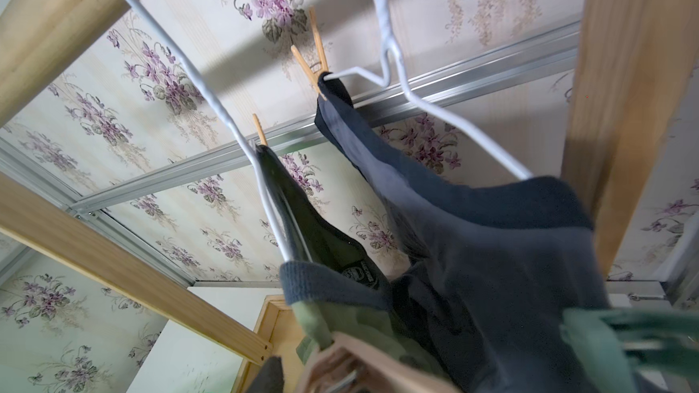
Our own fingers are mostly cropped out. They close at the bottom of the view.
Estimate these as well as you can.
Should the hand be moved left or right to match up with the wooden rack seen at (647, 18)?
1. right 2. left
1
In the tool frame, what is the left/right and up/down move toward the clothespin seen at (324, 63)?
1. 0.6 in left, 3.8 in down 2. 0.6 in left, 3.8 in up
2
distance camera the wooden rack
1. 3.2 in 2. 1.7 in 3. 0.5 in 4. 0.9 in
1
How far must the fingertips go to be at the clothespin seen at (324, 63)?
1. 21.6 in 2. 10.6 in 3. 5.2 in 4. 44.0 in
2
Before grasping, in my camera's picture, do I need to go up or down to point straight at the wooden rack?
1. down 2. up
2
